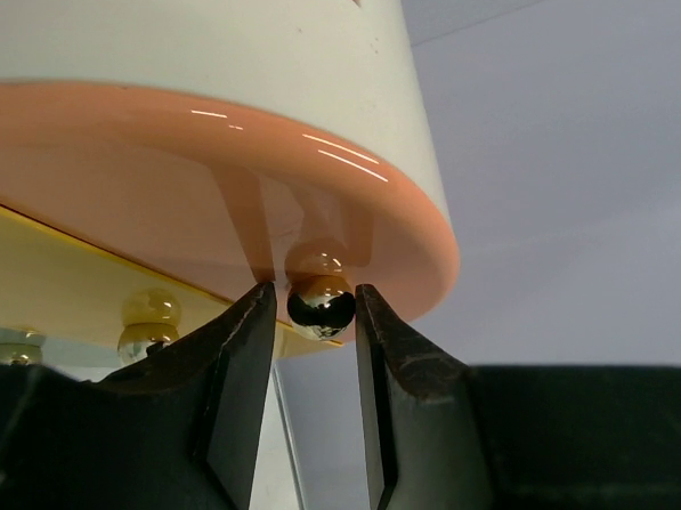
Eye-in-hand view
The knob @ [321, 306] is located 1 cm from the end effector's fingertips.
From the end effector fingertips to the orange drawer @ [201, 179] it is 6 cm.
